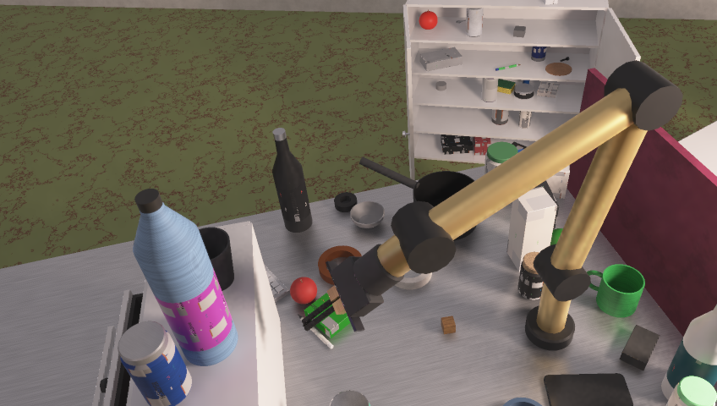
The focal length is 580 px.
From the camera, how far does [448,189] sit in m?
1.576

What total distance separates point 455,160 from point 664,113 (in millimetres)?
1885

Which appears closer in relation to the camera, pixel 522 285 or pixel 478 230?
pixel 522 285

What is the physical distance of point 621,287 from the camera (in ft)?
4.294

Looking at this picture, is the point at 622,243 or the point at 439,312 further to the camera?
the point at 622,243

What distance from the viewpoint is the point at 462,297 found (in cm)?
134.2

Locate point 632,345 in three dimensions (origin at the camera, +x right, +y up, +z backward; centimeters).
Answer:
(55.5, -28.9, -117.9)

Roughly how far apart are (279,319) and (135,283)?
0.408 meters

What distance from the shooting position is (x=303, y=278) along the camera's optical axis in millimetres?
1351

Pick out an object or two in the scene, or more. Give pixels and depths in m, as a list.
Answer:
- box [639,347]: 1.175 m
- mug [621,282]: 1.303 m
- block [448,325]: 1.256 m

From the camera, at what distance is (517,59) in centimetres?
249.6

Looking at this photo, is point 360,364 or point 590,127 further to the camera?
point 360,364

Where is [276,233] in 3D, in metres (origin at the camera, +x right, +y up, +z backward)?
(-0.221, -0.080, -1.557)

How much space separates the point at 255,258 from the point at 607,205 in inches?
25.01

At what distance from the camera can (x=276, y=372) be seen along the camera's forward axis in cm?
110.3

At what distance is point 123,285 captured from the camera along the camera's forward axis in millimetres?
1463

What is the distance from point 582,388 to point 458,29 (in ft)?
5.538

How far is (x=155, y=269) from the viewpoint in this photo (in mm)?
751
